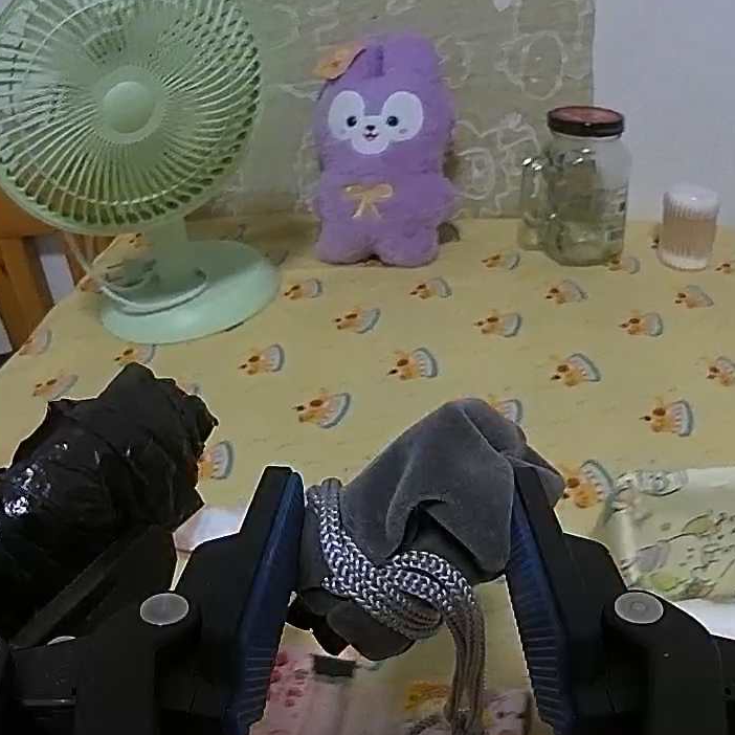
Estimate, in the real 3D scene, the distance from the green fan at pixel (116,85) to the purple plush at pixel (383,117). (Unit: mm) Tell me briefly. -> Somewhere around 266 mm.
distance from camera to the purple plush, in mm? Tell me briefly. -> Somewhere near 574 mm.
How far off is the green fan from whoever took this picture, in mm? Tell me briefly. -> Looks like 371 mm.
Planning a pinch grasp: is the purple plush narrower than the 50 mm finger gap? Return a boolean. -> False
